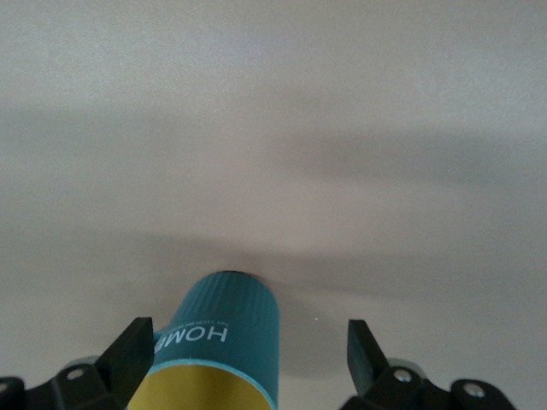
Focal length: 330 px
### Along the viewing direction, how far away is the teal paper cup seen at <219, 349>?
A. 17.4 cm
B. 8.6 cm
A.

